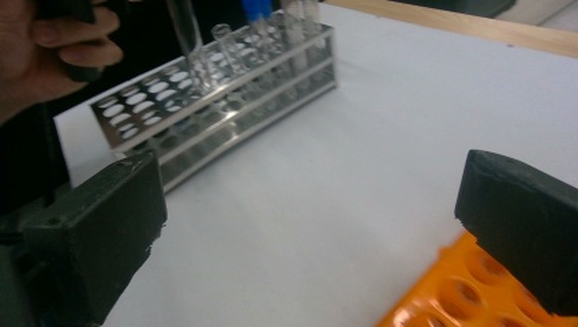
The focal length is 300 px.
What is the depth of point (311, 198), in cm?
25.4
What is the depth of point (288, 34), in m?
0.298
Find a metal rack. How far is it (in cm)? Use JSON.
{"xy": [157, 116], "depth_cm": 25.7}
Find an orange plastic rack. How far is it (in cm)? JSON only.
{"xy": [468, 294], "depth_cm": 13.7}
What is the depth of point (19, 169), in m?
1.162
